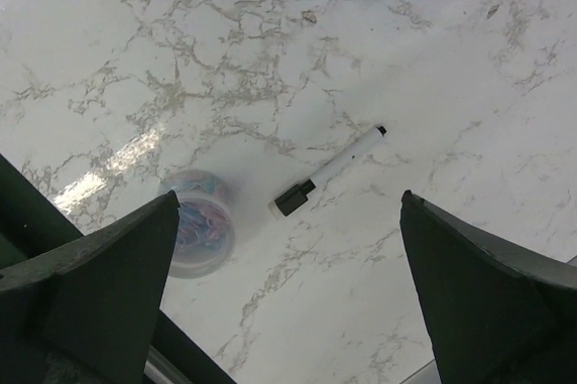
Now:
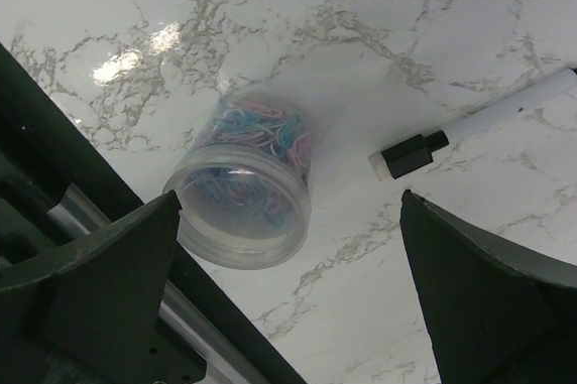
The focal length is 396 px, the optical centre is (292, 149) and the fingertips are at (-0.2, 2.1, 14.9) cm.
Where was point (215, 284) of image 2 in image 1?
[177, 327]
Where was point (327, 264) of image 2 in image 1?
[260, 294]
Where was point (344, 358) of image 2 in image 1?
[296, 381]
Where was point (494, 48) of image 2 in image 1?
[327, 123]
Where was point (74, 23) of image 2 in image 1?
[63, 149]
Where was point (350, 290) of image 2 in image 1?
[283, 314]
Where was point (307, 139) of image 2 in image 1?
[222, 188]
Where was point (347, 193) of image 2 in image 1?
[259, 233]
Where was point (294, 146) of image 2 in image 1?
[215, 191]
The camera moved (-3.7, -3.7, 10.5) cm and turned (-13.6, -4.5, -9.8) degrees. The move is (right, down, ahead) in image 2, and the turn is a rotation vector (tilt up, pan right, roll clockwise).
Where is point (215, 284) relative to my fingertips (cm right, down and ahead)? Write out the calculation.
Same point in image 1: (177, 327)
Lens distortion: small
Corrected for the turn = (177, 327) rotated by (13.6, 4.5, 9.8) degrees = (198, 204)
Parallax in y = 204 − 284 = -80 px
Pixels from centre = 204 − 149 = 55 px
Depth = (focal length × move down − pixels from centre × move ahead) ÷ parallax = (396 × (-3.7) − 55 × 10.5) ÷ (-80) = (-1465.2 − 577.5) ÷ (-80) = -2042.7 ÷ (-80) = 25.5 cm
Right of the camera = (x − centre x) × depth ÷ focal length = (215 − 292) × 25.5 ÷ 396 = -5.0 cm
Down from the camera = (y − centre y) × depth ÷ focal length = (284 − 149) × 25.5 ÷ 396 = 8.7 cm
Offset = (right, down, depth) − fingertips = (-5.0, 8.7, 25.5) − (-0.2, 2.1, 14.9) = (-4.8, 6.6, 10.6) cm
Between the fingers? no
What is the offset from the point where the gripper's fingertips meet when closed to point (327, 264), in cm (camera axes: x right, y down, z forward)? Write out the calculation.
Same point in image 1: (260, 294)
Lens distortion: small
Corrected for the turn = (260, 294) rotated by (13.6, 4.5, 9.8) degrees = (277, 190)
Parallax in y = 190 − 264 = -74 px
Pixels from centre = 190 − 149 = 41 px
Depth = (focal length × move down − pixels from centre × move ahead) ÷ parallax = (396 × (-3.7) − 41 × 10.5) ÷ (-74) = (-1465.2 − 430.5) ÷ (-74) = -1895.7 ÷ (-74) = 25.6 cm
Right of the camera = (x − centre x) × depth ÷ focal length = (327 − 292) × 25.6 ÷ 396 = 2.3 cm
Down from the camera = (y − centre y) × depth ÷ focal length = (264 − 149) × 25.6 ÷ 396 = 7.4 cm
Offset = (right, down, depth) − fingertips = (2.3, 7.4, 25.6) − (-0.2, 2.1, 14.9) = (2.5, 5.3, 10.7) cm
Between the fingers? no
